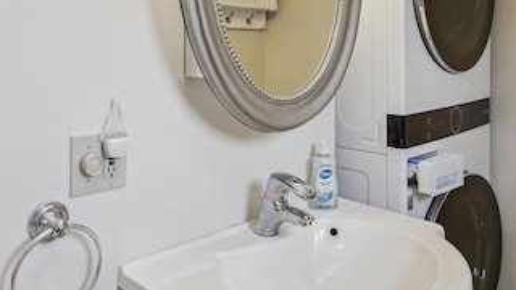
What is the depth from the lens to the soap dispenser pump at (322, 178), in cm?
139.4
